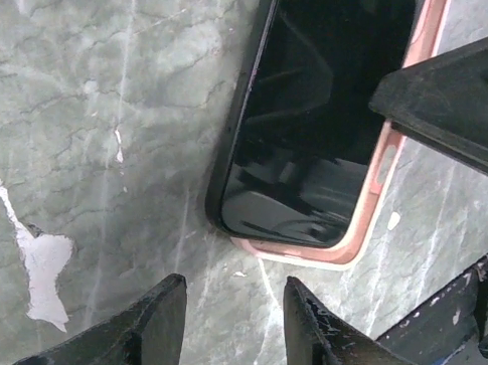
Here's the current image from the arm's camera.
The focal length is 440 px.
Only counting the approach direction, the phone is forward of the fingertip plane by 50 mm.
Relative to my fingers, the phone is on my right.
